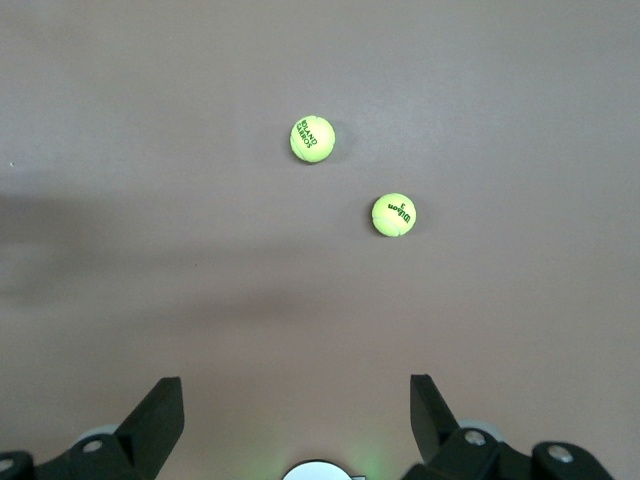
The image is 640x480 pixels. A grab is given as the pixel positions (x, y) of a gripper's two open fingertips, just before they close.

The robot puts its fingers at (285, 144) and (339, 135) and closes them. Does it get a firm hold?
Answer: Yes

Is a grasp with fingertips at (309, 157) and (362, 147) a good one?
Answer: No

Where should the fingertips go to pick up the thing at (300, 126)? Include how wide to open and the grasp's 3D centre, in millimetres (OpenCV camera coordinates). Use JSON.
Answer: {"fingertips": [[285, 147], [340, 133]], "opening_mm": 87, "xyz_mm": [-14, -156, 595]}

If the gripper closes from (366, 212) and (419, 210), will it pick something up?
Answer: Yes

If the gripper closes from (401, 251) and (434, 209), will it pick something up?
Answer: No

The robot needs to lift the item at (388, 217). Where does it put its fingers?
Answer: [[380, 238], [406, 190]]

